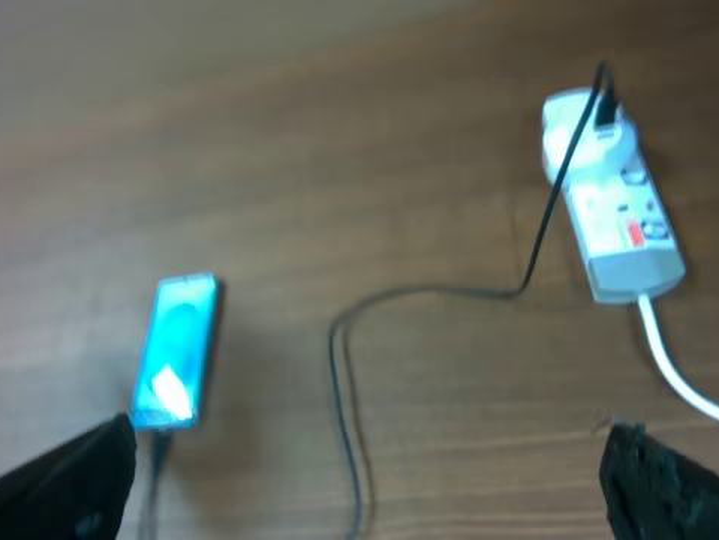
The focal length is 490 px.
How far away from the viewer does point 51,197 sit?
2.107ft

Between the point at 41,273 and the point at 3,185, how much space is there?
20.8cm

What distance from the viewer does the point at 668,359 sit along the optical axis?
1.111ft

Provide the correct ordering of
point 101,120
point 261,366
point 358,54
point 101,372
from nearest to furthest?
point 261,366 → point 101,372 → point 358,54 → point 101,120

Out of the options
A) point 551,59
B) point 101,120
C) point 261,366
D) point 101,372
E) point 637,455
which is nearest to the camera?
point 637,455

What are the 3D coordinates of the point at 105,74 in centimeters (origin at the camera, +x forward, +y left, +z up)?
(65.7, 34.2, 26.4)

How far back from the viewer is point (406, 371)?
1.298 feet

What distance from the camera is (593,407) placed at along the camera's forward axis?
344 millimetres

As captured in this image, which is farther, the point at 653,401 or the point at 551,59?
the point at 551,59

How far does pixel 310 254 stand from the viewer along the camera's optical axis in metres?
0.479

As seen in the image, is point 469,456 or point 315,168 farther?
point 315,168

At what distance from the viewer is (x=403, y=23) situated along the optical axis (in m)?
0.612

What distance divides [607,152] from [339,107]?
0.309 m

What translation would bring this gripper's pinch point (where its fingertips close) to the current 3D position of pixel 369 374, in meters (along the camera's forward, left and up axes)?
(0.308, -0.007, -0.052)

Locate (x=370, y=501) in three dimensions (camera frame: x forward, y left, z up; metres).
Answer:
(0.356, -0.008, -0.170)

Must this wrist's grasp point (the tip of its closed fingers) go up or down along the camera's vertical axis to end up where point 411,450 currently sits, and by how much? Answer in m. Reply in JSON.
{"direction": "down", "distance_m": 0.101}

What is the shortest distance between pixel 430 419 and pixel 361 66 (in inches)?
17.00

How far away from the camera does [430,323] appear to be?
0.409 meters

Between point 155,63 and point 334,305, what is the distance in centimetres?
44.4

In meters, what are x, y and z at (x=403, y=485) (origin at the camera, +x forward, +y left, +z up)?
(0.355, -0.033, -0.158)

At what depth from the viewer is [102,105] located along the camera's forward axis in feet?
2.301

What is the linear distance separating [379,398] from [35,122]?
676 millimetres

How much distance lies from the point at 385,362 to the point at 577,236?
196 millimetres

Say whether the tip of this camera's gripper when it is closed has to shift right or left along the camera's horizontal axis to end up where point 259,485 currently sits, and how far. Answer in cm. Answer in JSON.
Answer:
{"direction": "left", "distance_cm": 8.0}

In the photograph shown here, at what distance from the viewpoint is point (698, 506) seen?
2.65 inches

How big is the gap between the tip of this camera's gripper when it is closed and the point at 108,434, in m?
0.047

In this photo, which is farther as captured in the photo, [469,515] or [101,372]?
[101,372]
